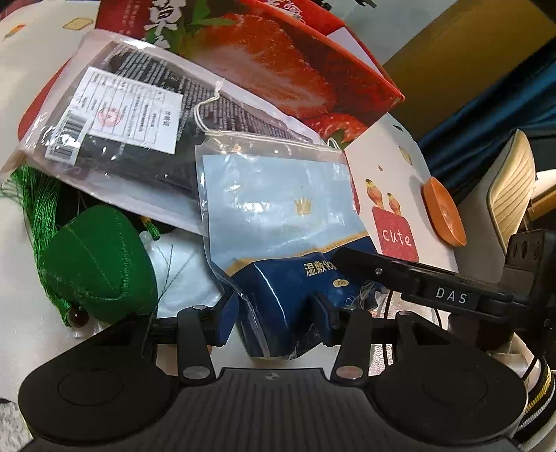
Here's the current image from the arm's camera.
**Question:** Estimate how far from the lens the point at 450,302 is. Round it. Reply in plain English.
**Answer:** The distance from the camera to the point at 450,302 is 13 centimeters.

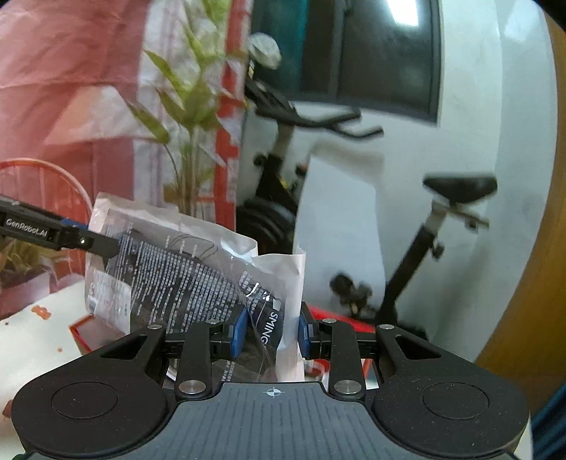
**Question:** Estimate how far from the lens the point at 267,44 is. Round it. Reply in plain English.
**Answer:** The distance from the camera to the point at 267,44 is 106 centimeters.

